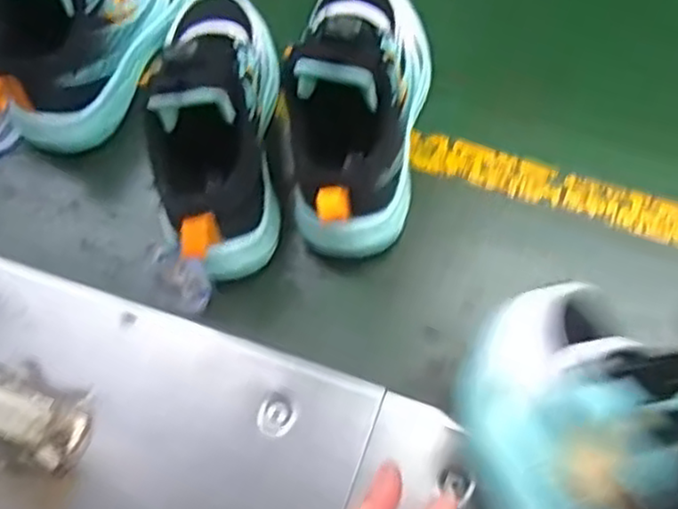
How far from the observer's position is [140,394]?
41.9 cm

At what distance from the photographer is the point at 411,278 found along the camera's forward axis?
1.580 ft

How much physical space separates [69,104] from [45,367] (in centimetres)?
17.1

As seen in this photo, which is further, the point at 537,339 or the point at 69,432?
the point at 69,432

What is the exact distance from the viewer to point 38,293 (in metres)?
0.447

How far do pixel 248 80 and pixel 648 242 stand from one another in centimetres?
27.5

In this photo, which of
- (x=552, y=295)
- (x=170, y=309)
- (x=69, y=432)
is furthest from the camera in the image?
(x=170, y=309)

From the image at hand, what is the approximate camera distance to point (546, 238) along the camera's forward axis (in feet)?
1.527

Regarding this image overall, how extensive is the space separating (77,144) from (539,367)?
14.00 inches

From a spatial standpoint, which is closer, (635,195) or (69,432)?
(69,432)

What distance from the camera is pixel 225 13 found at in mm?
491

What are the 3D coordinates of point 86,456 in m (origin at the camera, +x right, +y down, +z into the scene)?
(-0.143, 0.114, 0.410)

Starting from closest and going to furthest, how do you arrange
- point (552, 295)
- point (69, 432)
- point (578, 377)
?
1. point (578, 377)
2. point (552, 295)
3. point (69, 432)

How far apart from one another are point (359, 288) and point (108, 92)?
21.8 centimetres

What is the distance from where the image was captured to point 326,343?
47.9 cm

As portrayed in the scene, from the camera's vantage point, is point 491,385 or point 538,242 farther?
point 538,242

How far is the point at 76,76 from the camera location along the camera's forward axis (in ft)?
1.525

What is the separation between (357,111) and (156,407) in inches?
8.17

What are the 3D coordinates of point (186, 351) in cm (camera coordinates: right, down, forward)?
(-9.0, 5.7, 42.2)

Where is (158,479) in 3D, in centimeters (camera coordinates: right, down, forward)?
(-10.1, 12.6, 40.4)

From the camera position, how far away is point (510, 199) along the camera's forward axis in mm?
472

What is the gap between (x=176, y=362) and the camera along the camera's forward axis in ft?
1.383

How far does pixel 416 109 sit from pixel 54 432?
0.985 ft
